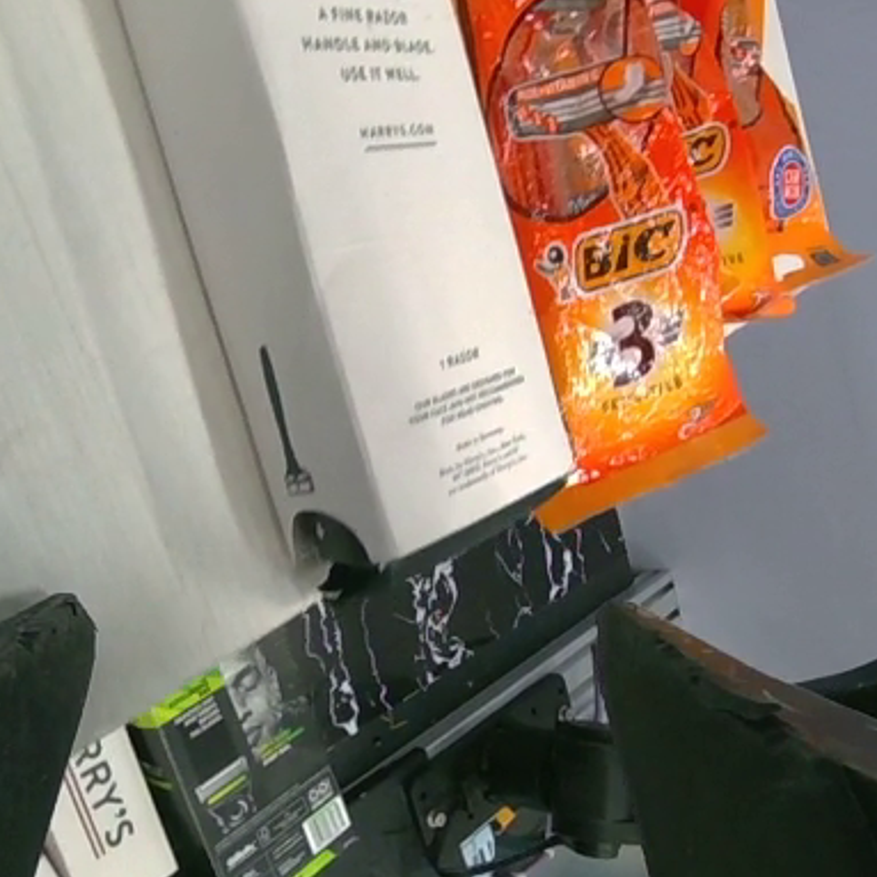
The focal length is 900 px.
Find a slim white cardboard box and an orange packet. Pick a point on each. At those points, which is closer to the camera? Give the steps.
Slim white cardboard box: pixel (305, 69), depth: about 14.8 cm
Orange packet: pixel (614, 234), depth: about 21.4 cm
Depths: 14.8 < 21.4
Closer: slim white cardboard box
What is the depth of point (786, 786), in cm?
8.6
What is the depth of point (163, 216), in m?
0.168
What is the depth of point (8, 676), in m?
0.115
